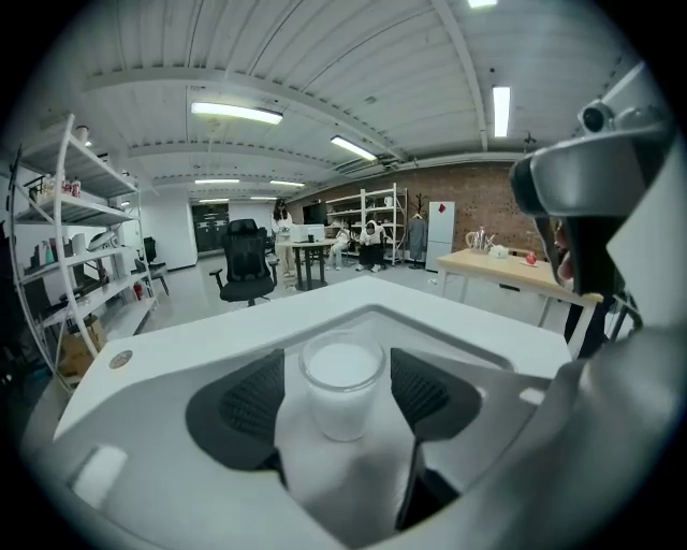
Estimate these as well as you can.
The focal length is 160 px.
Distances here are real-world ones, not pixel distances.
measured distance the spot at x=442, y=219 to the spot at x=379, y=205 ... 1.62 metres
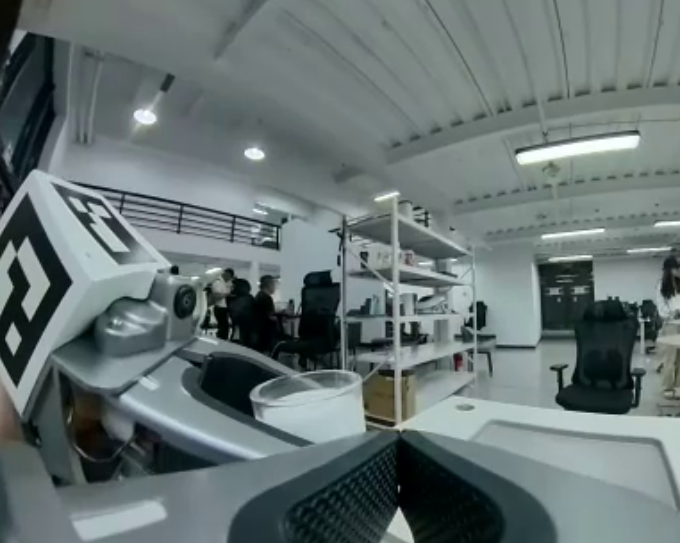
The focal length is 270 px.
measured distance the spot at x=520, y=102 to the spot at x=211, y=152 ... 6.39 metres
